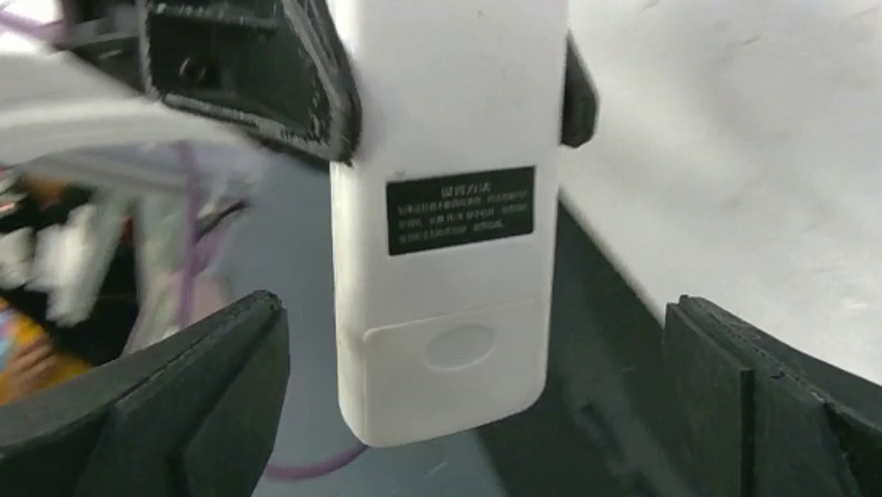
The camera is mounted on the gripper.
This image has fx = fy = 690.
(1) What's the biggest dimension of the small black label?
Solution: Around 0.034m
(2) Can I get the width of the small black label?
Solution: Around 0.016m
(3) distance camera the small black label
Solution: Around 0.154m
